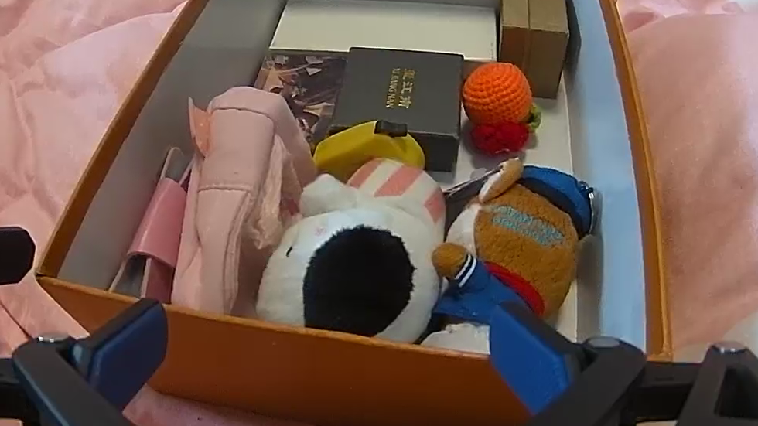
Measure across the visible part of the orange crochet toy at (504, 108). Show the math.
Actual size ≈ 4.0 cm
Endpoints: (466, 116), (532, 103)
Size in the image = √((532 − 466)² + (116 − 103)²) = 67 px
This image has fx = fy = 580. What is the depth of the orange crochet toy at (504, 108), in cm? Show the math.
Distance from the camera = focal length × actual size / size in the image = 580 × 4.0 / 67 = 34.6 cm
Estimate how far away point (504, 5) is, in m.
0.35
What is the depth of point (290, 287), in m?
0.22
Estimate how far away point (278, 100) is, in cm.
27.7
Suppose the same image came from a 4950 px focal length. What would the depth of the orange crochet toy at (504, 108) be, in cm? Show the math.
Distance from the camera = focal length × actual size / size in the image = 4950 × 4.0 / 67 = 295.5 cm
